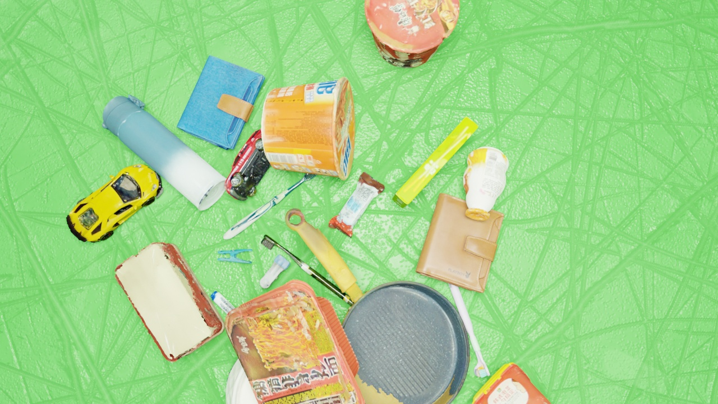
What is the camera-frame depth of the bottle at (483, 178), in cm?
77.6
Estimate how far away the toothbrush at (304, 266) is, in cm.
80.7
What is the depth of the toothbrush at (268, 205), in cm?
81.6
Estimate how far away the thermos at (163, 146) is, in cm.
80.6
